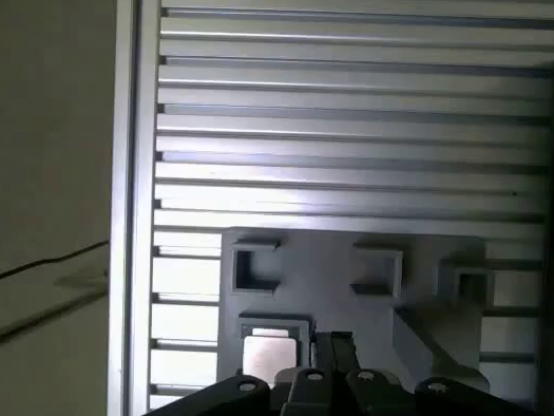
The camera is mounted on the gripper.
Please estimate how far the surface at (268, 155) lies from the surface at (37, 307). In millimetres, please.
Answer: 1175 millimeters
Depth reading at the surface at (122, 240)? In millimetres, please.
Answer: 357 millimeters
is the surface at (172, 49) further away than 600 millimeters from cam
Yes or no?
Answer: no
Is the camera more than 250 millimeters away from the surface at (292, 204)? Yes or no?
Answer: yes
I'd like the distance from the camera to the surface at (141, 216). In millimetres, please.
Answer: 357 millimeters
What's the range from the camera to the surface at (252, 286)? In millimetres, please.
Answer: 325 millimeters
